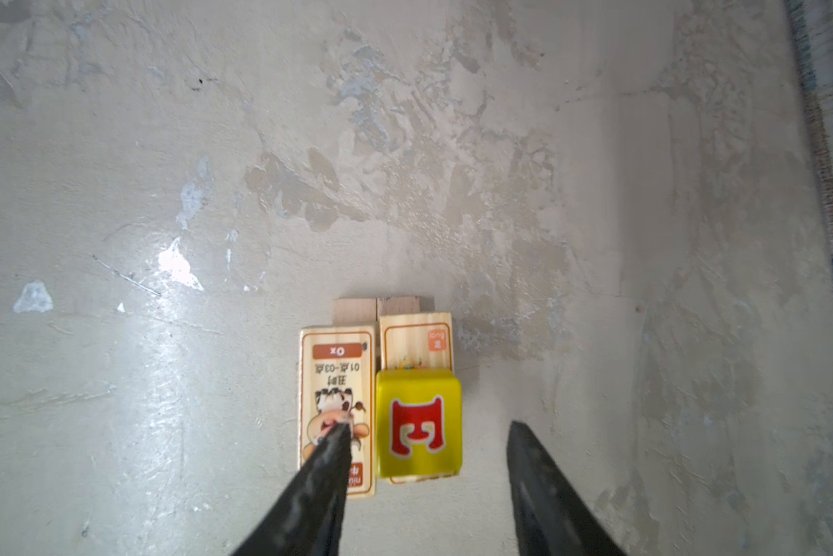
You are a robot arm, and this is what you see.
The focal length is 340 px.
- Give me the range from the camera to the red-lettered yellow block at [416, 394]. No need to be exact.
- approximately 4 inches
